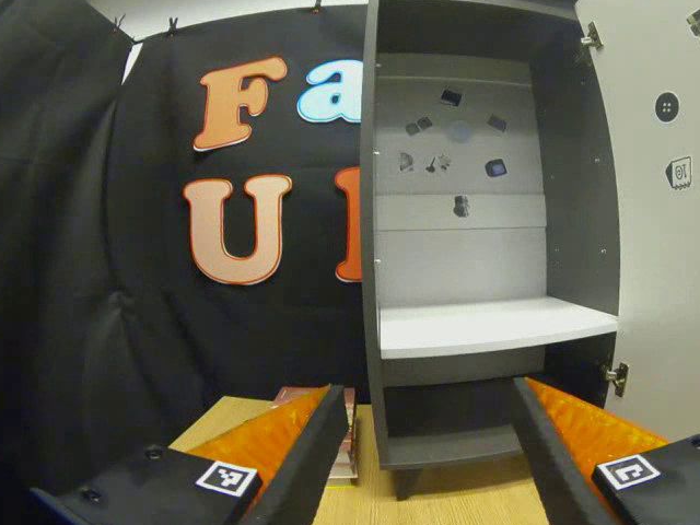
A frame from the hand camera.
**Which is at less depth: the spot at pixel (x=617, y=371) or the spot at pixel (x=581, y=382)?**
spot at pixel (x=617, y=371)

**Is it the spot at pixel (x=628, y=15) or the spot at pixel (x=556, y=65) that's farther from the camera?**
spot at pixel (x=556, y=65)

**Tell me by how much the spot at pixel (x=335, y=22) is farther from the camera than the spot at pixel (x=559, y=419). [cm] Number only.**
75.3

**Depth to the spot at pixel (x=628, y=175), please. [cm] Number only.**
34.1

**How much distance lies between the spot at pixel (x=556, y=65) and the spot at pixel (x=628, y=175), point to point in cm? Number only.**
34.7

